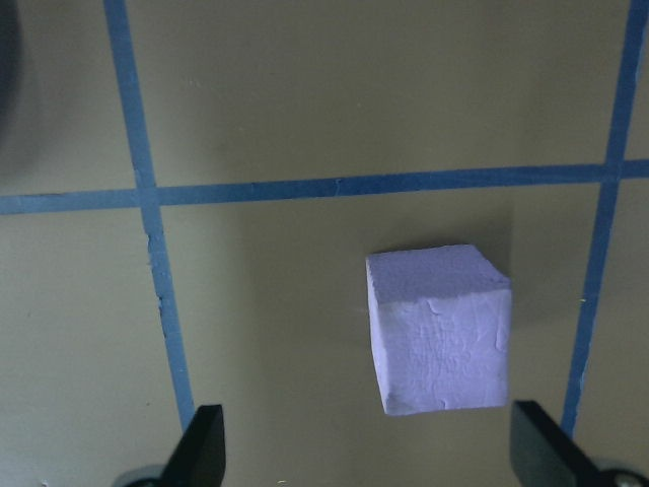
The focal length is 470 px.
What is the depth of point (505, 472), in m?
0.311
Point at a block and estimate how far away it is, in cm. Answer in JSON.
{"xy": [438, 331], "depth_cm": 20.4}
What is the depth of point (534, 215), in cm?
24.8
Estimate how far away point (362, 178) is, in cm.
23.9
